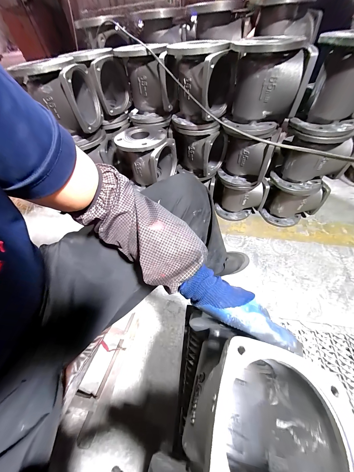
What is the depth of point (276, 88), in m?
0.428
